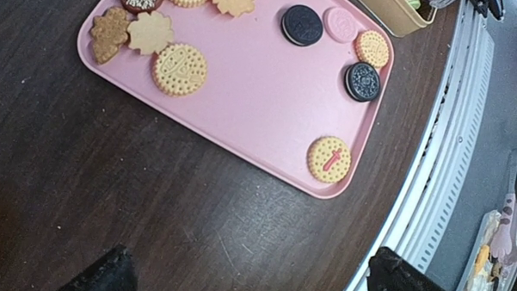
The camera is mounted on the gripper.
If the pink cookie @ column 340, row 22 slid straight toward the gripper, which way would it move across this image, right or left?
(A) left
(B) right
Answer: (A) left
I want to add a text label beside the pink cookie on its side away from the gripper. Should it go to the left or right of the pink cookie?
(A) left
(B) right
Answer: (B) right
